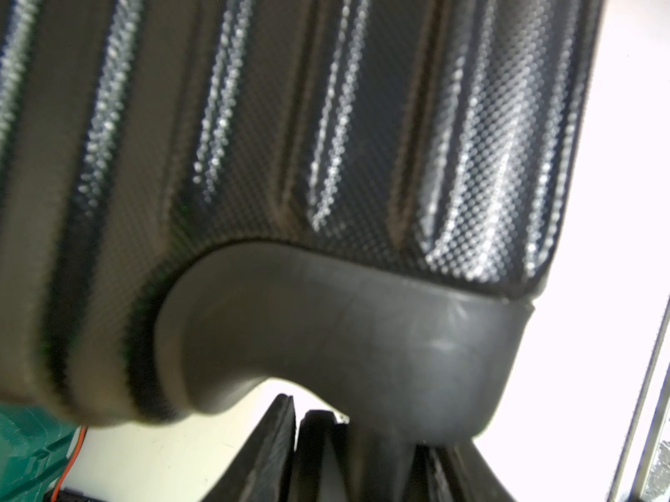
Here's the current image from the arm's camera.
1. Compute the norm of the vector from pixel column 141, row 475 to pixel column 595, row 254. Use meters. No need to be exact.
0.47 m
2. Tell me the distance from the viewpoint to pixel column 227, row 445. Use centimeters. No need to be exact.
28 cm
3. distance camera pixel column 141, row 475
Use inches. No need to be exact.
11 in
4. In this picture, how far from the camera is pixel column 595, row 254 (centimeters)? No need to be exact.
23 cm
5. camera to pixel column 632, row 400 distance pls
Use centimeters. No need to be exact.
22 cm
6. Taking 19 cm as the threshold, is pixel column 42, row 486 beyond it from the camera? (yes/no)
Yes
